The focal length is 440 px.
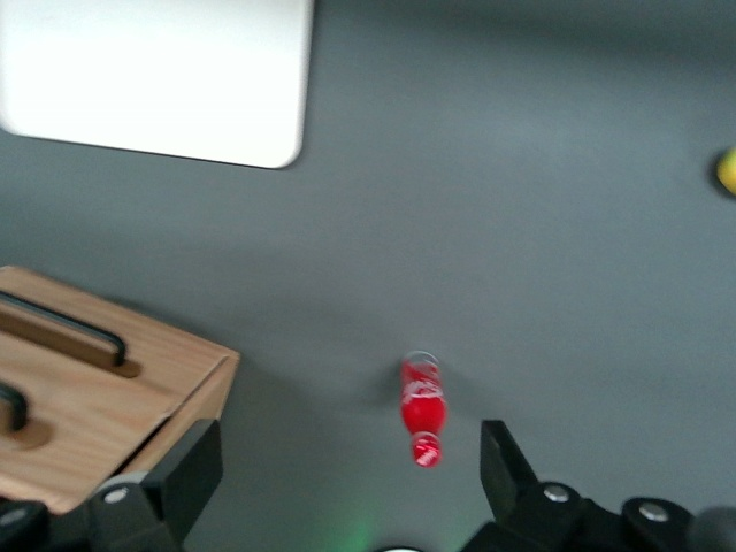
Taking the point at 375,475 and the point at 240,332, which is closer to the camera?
the point at 240,332

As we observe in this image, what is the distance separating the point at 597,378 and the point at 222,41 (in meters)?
0.644

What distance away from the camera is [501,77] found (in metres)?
0.511

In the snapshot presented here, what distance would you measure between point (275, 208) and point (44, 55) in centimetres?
32.9

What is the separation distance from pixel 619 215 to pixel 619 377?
223 mm

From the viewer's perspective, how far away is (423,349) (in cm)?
60.4

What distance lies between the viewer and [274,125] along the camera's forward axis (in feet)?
1.766

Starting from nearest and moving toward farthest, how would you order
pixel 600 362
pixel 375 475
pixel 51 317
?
pixel 51 317, pixel 600 362, pixel 375 475

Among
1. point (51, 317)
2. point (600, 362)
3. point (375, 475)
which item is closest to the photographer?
point (51, 317)

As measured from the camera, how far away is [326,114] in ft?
1.745

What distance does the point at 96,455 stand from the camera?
383 millimetres

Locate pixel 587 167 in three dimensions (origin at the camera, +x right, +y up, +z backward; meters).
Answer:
(0.258, 0.132, -0.532)

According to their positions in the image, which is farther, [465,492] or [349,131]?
[465,492]

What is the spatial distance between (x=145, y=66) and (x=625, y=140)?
58.0 cm

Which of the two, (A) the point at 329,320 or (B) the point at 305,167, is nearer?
(B) the point at 305,167

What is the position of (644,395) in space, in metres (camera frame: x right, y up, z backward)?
(0.373, -0.164, -0.605)

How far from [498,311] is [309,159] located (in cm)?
31.1

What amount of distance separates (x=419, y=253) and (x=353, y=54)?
250mm

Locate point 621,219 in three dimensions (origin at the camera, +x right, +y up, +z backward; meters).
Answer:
(0.307, 0.071, -0.545)

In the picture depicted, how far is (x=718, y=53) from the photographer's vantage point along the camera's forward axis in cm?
49.3

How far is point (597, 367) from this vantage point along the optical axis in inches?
23.54

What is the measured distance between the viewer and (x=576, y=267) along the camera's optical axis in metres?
0.564

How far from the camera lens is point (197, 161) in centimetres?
55.5
